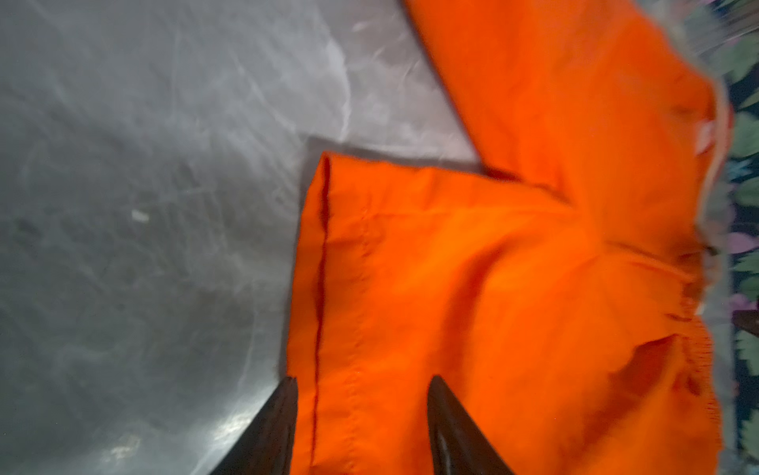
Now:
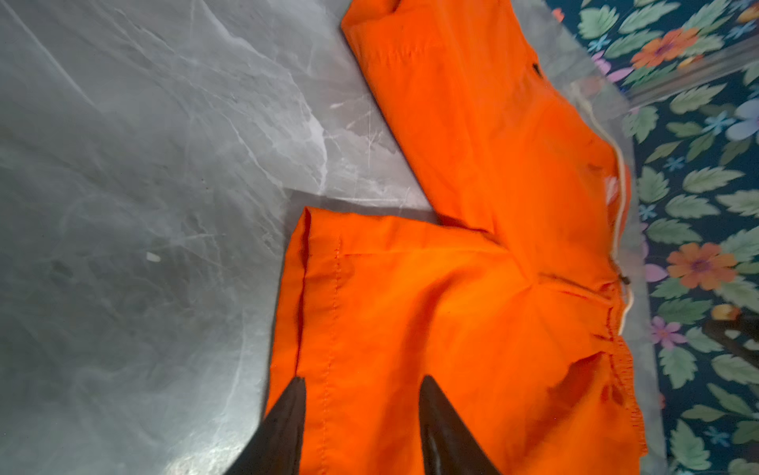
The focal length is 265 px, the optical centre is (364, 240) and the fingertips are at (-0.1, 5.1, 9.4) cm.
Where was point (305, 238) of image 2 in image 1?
[325, 193]
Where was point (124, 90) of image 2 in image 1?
[89, 1]
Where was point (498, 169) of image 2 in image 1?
[562, 111]
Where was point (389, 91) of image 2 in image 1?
[431, 5]
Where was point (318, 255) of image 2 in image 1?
[341, 215]
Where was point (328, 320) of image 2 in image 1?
[354, 294]
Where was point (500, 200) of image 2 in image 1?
[566, 149]
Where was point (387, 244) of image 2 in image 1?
[426, 202]
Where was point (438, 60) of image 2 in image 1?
out of view
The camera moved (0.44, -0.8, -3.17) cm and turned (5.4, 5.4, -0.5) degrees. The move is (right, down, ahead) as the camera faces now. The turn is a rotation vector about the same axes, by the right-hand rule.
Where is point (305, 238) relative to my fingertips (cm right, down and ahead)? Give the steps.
Match in image 1: (325, 193)
Lens distortion: small, but non-square pixels can throw off triangulation
Estimated depth ≈ 15.9 cm
Right of the camera = (x − centre x) × depth / focal length = (305 − 364) × 15.9 / 265 = -3.5 cm
Down from the camera = (y − centre y) × depth / focal length = (238 − 240) × 15.9 / 265 = -0.1 cm
Offset = (right, down, depth) − fingertips = (-3.5, -0.1, 15.9) − (-0.1, 5.1, 9.4) = (-3.4, -5.2, 6.5) cm
Is that point where the fingertips would close? no
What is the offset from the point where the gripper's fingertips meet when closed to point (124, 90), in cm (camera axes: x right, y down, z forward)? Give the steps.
Match in image 1: (89, 1)
Lens distortion: small
With the camera's turn undone = (89, 1) rotated by (-5.4, -5.4, 0.5) degrees = (60, 19)
Parallax in y = 19 − 90 = -71 px
Pixels from centre = 19 − 240 = -221 px
Depth = (focal length × move down − pixels from centre × move ahead) / parallax = (265 × (-0.8) − (-221) × (-3.17)) / (-71) = (-212 − 700.57) / (-71) = -912.57 / (-71) = 12.9 cm
Right of the camera ≈ -11.7 cm
Down from the camera ≈ -6.9 cm
Offset = (right, down, depth) − fingertips = (-11.7, -6.9, 12.9) − (-0.1, 5.1, 9.4) = (-11.6, -12.0, 3.5) cm
Is that point where the fingertips would close? no
